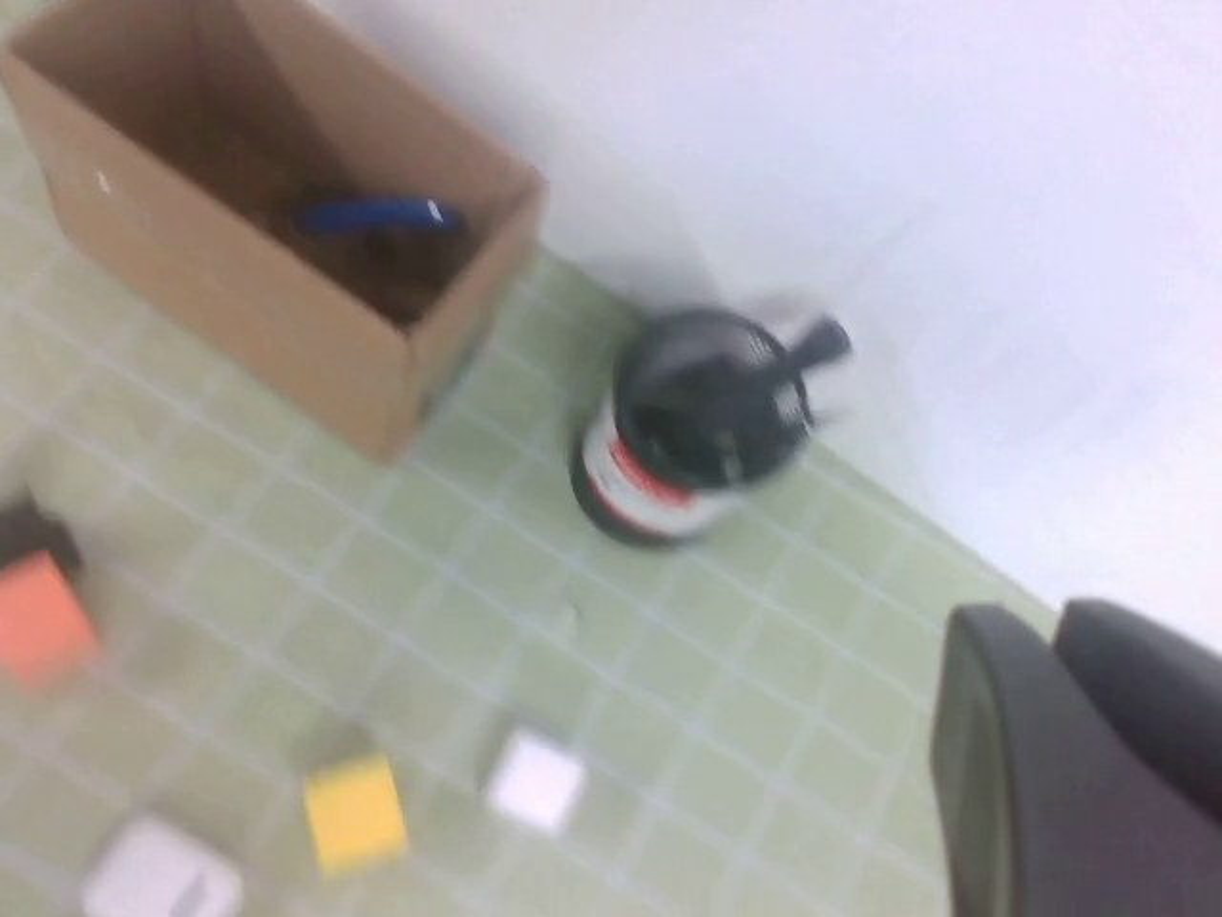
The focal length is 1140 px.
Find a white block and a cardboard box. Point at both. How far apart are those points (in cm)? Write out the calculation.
White block: pixel (155, 874), depth: about 46.4 cm
Cardboard box: pixel (176, 115), depth: about 61.1 cm
Offset across the image: about 35.2 cm
Depth offset = 61.1 - 46.4 = 14.7 cm
Distance = sqrt(offset across the image^2 + depth offset^2) = sqrt(35.2^2 + 14.7^2) = 38.1 cm
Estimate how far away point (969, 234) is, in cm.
50.7
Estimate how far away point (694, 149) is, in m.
0.557
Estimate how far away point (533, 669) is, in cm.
55.0
